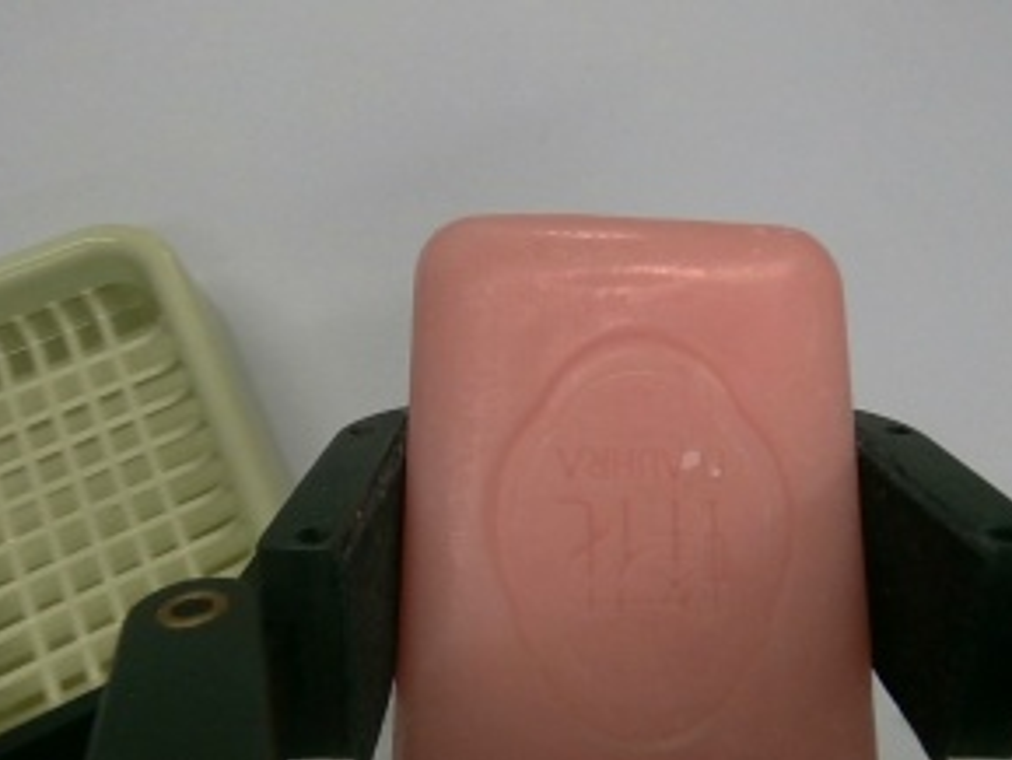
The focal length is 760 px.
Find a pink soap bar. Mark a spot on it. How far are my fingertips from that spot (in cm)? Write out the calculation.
Where the fingertips would meet: pixel (604, 471), depth ≈ 11.4 cm
Pink soap bar: pixel (635, 681), depth ≈ 7.7 cm
Ahead = object depth − fingertip depth = 7.7 − 11.4 = -3.7 cm
Right of the fingertips ≈ 0.0 cm
Down from the fingertips ≈ 1.9 cm
Straight-line distance = √(ahead² + right² + down²) = √((-3.7)² + 0.0² + 1.9²) = 4.2 cm
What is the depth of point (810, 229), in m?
0.24
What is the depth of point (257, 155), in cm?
24.0
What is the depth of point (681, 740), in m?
0.08
